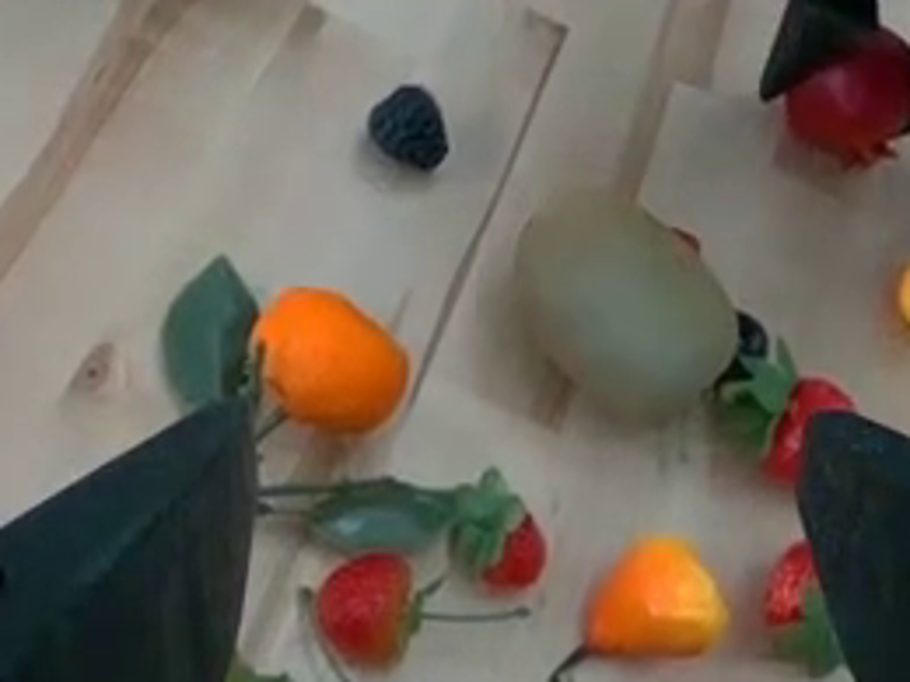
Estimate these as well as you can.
**Question:** If this image were a map with north pointing down, which of the round orange at x=337, y=368 or the bumpy black berry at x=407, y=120 would lie further north?
**Answer:** the round orange

**Question:** If the picture were mirrored top-to-bottom, would the round orange at x=337, y=368 then sit nearer the top edge than the bumpy black berry?
**Answer:** yes

